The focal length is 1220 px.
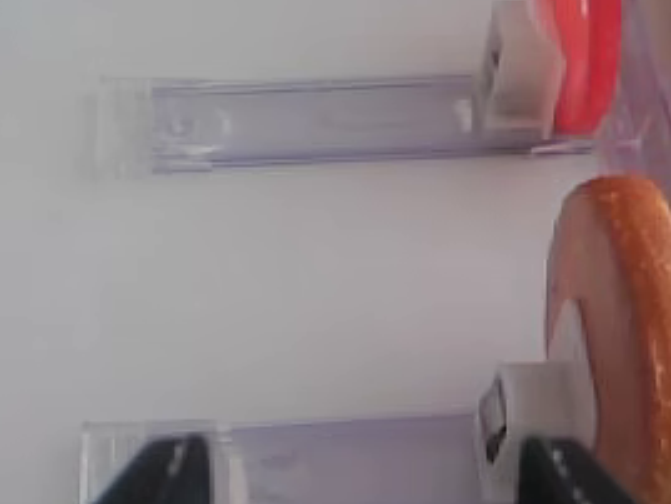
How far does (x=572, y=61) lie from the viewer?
358 mm

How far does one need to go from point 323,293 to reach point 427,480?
6.7 centimetres

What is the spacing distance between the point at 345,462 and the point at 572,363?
7.4cm

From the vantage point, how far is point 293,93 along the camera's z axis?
41.2 cm

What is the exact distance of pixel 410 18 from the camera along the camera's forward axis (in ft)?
1.41

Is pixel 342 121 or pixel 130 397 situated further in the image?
pixel 342 121

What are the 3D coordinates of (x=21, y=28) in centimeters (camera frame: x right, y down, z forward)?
(-11.0, -7.8, 42.7)

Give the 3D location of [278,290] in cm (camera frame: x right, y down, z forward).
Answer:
(-1.7, 1.2, 36.9)

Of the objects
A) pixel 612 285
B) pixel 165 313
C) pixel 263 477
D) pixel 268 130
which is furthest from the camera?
pixel 268 130

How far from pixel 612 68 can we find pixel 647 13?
89 millimetres

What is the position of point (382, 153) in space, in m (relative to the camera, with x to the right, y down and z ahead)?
(0.016, -0.032, 0.398)

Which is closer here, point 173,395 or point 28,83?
point 173,395

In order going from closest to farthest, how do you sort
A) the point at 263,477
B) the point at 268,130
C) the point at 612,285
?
the point at 612,285, the point at 263,477, the point at 268,130

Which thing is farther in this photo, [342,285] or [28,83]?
[28,83]

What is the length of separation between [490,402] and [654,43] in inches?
6.58

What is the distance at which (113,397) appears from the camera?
1.143 ft

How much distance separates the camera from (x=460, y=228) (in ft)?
1.25

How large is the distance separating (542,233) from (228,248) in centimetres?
9.8

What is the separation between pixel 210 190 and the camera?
1.277 ft

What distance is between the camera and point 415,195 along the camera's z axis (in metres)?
0.39

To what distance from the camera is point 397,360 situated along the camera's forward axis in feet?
1.17

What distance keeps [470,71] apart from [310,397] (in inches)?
5.34

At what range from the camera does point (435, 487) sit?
333 mm
